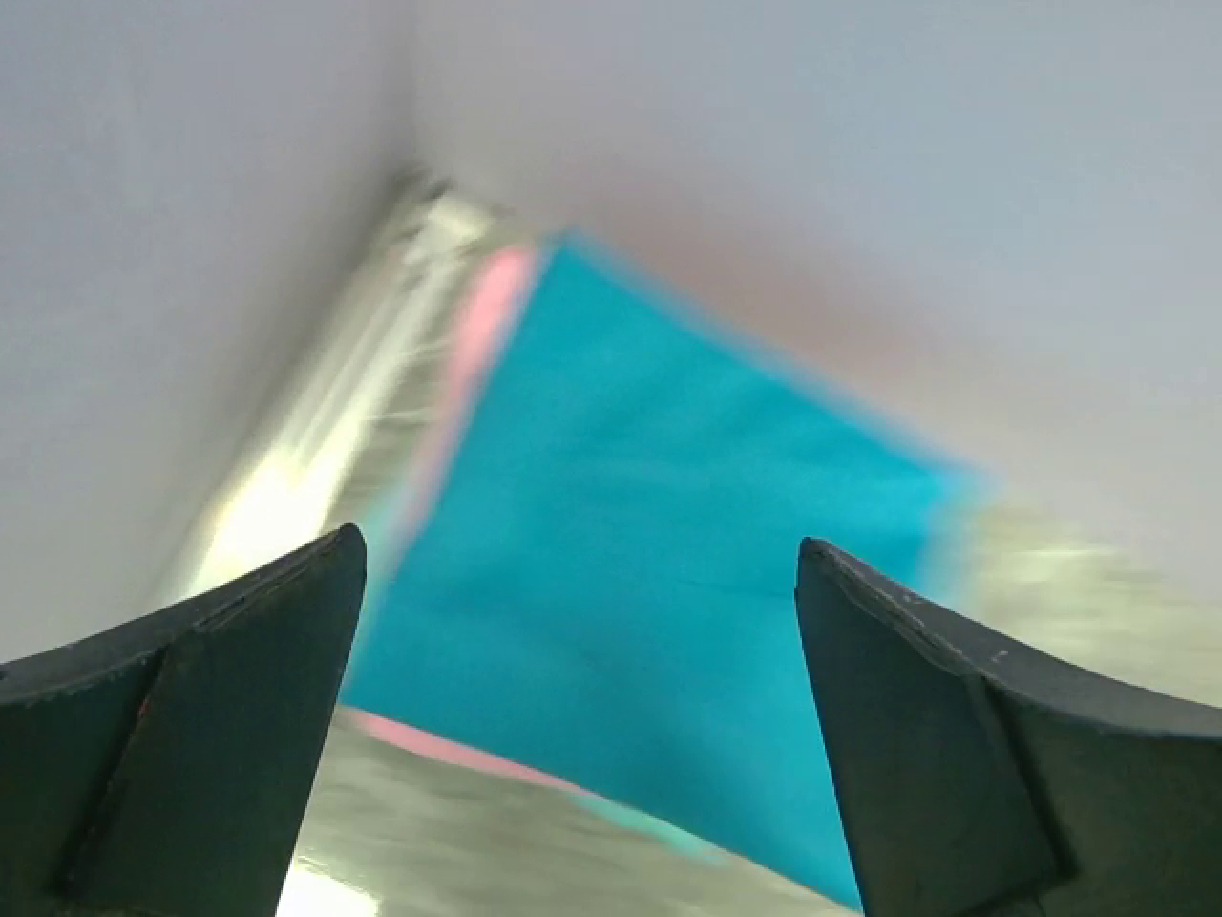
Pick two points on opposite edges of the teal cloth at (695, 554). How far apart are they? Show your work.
Physical span ≈ 21.2 cm
Endpoints: (599, 794), (772, 365)
Span in the image = √((772 - 599)² + (794 - 365)²) = 463 px
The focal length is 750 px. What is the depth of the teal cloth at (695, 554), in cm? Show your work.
Distance = focal length · physical span / span in the image = 750 · 21.2 / 463 = 34.3 cm
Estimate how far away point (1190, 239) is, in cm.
27.0
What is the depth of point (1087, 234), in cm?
28.7
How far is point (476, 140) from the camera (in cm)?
39.9
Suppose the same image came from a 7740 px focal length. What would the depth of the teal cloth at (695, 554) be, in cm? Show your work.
Distance = focal length · physical span / span in the image = 7740 · 21.2 / 463 = 354.4 cm
